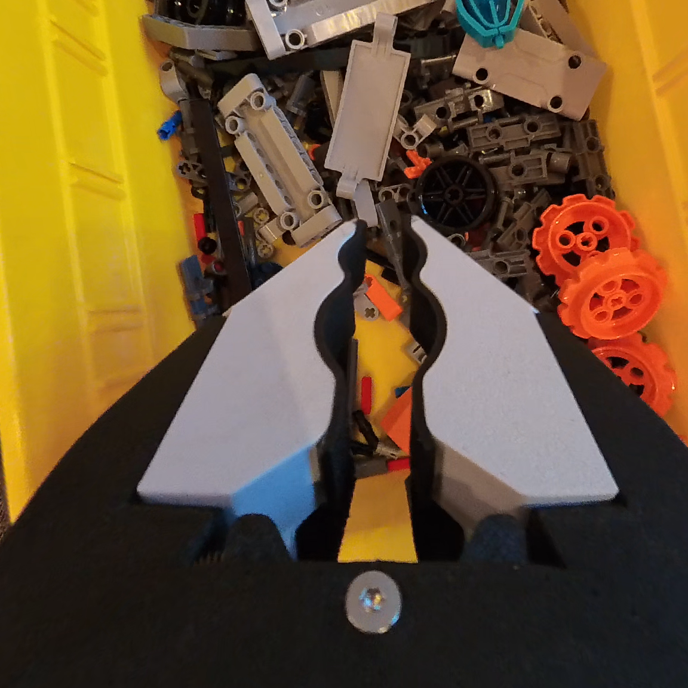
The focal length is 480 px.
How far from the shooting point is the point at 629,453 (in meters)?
0.069

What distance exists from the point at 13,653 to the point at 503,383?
0.069 meters

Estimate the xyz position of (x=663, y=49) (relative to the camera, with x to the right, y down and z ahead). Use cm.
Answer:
(10.8, -9.9, 13.8)

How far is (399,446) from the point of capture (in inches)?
7.93

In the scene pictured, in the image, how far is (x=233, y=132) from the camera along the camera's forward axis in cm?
19.7

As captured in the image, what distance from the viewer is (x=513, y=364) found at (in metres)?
0.083

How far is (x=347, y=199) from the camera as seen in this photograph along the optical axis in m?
0.197

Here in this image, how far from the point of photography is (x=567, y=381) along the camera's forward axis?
0.079m

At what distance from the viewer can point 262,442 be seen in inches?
2.99

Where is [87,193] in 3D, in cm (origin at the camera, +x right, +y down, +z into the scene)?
(-8.2, -5.1, 15.8)

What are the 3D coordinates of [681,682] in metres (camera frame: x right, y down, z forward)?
(0.032, 0.030, 0.047)

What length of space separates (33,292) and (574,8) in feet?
0.741

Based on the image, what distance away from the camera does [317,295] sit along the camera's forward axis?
0.101m

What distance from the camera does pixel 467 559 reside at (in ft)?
0.199
